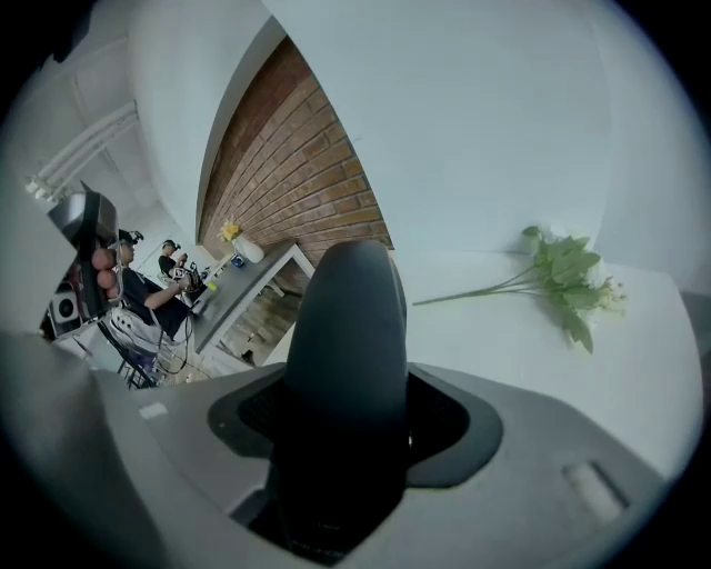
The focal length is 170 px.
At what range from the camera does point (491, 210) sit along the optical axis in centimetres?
21.2

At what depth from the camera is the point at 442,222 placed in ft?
0.905

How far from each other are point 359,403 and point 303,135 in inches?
26.06

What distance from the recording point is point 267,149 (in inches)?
20.51

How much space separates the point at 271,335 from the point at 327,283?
190.5 cm

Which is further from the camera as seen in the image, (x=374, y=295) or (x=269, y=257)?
(x=269, y=257)

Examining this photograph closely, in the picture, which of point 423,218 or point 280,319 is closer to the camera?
point 423,218

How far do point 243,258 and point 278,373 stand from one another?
1.297m

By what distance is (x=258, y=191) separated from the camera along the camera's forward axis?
2.481 feet

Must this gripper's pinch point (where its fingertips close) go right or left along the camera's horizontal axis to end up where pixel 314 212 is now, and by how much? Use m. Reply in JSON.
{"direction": "left", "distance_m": 0.167}

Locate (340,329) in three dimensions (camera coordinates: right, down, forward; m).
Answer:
(-0.007, 0.024, 0.084)

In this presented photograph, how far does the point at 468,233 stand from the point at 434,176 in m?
0.120

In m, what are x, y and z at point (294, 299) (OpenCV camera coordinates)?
(-0.715, 0.211, 1.948)

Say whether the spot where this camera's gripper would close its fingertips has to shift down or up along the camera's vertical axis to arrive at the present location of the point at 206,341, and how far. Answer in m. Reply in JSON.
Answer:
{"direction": "down", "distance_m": 0.226}

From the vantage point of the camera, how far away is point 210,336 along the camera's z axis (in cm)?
62.6

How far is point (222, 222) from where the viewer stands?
1319 millimetres

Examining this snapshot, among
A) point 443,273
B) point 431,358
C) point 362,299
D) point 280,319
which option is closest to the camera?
point 362,299

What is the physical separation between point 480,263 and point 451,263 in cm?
5.3

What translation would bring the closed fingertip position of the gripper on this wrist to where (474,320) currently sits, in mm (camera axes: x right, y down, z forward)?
(177, 2, 99)

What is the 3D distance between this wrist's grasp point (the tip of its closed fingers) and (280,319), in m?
1.933

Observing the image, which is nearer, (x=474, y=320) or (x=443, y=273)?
(x=474, y=320)

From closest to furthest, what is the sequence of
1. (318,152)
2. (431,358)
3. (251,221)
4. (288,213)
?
(431,358), (318,152), (288,213), (251,221)

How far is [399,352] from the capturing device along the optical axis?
7.8 cm

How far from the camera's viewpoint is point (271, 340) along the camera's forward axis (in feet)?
5.333

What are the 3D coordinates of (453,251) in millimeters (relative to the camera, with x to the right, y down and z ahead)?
(202, -62, 310)

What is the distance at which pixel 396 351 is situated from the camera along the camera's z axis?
0.258 feet

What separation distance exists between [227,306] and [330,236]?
62.5 cm
